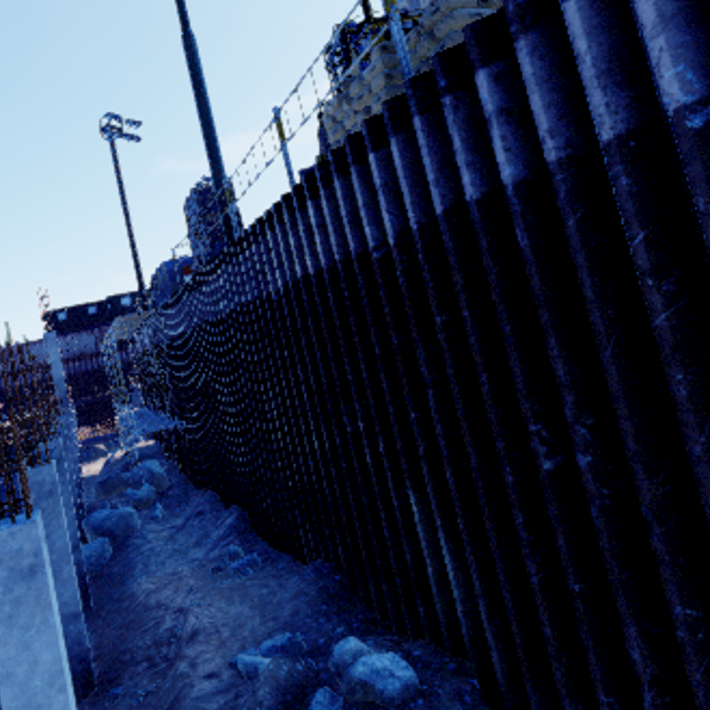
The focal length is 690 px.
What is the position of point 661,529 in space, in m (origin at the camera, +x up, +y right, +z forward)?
(-1.03, 1.85, 4.71)

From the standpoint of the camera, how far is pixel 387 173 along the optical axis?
22.3 feet

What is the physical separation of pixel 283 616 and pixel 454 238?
7.11 metres

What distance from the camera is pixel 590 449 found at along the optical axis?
513 centimetres

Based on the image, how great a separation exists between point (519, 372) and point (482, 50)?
2454mm

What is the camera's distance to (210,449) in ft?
65.9

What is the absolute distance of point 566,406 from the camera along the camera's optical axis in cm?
519

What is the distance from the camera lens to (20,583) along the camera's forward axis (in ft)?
22.5

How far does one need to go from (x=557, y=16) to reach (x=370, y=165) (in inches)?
120

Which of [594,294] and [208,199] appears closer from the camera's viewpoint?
[594,294]

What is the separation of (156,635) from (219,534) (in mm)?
4721

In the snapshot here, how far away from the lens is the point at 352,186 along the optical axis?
769cm

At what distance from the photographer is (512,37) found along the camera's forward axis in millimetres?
4609

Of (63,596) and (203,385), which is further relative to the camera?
(203,385)

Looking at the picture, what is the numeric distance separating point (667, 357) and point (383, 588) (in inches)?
245

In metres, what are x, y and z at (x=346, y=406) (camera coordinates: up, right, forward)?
(-0.62, -0.17, 9.28)

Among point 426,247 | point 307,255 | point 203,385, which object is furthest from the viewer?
point 203,385

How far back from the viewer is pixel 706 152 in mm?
3650

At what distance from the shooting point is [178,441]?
2696 cm

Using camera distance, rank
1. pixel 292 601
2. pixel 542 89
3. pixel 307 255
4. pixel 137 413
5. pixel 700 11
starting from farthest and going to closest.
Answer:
pixel 137 413 > pixel 292 601 > pixel 307 255 > pixel 542 89 > pixel 700 11

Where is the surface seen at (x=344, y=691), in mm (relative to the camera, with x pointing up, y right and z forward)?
(-3346, -176, 7621)

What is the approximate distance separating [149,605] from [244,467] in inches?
140

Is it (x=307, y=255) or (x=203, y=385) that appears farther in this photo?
(x=203, y=385)
